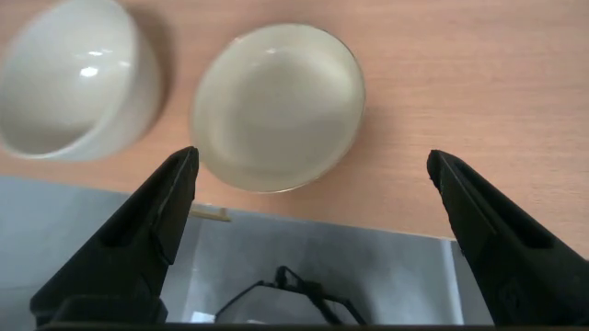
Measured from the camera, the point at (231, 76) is 11 inches away.
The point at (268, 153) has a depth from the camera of 11 inches.
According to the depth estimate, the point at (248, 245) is 47 inches from the camera.
